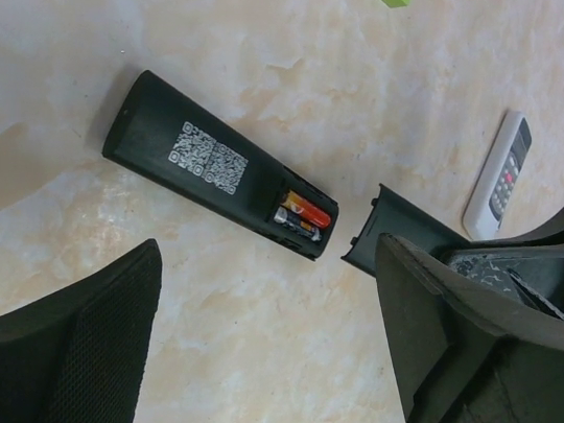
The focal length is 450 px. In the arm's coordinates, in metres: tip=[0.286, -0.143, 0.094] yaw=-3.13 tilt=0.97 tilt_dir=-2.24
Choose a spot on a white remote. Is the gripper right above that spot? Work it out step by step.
White remote: pixel (484, 214)
Where the gripper would land: (155, 208)
Offset right in the image ~ 0.330 m
Offset up in the image ~ -0.052 m
Image right, in the arm's axes = (cos(yaw), sin(yaw)) = (cos(-3.13), sin(-3.13)) = (-1.000, -0.012)
Image up, in the arm's axes = (-sin(yaw), cos(yaw)) = (0.012, -1.000)
Move = offset right * image right + offset up * image up = 0.330 * (-1.000, -0.012) + (-0.052) * (0.012, -1.000) = (-0.331, 0.048) m
Goal = tip + move = (0.286, -0.143) + (-0.331, 0.048) = (-0.045, -0.095) m
Length of the move = sqrt((-0.331)**2 + 0.048**2) = 0.334 m
Lined up (within 0.02 m)? 0.334 >= 0.02, so no
